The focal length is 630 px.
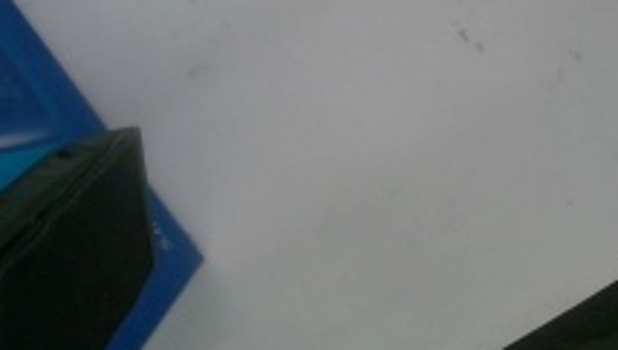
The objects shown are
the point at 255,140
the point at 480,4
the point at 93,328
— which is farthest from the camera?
the point at 255,140

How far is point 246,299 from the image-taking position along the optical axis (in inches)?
14.18

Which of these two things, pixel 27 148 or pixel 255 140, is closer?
pixel 27 148

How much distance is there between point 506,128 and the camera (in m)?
0.327

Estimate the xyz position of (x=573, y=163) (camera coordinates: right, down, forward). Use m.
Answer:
(0.143, -0.006, 0.328)

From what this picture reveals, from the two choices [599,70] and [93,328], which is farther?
[599,70]

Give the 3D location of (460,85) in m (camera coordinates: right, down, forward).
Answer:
(0.080, -0.047, 0.324)

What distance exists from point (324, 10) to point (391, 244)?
131mm

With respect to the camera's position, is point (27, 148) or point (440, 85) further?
point (440, 85)

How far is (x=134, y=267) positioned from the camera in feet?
0.325

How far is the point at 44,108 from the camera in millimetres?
297

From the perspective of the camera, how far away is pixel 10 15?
31.9cm

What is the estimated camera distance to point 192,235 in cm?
35.4

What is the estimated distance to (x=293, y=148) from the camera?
338 millimetres

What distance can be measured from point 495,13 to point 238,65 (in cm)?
13.7

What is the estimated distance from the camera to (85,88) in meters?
0.339

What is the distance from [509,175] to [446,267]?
6.2cm

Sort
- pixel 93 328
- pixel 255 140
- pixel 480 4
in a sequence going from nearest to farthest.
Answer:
pixel 93 328
pixel 480 4
pixel 255 140

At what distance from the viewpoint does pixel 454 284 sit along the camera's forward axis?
13.75 inches

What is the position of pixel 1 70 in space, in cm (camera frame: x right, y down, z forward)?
(-13.3, -4.6, 28.3)

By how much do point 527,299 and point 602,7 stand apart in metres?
0.164

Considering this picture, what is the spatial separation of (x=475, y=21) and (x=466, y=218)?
0.106 meters

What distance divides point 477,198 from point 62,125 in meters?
0.212
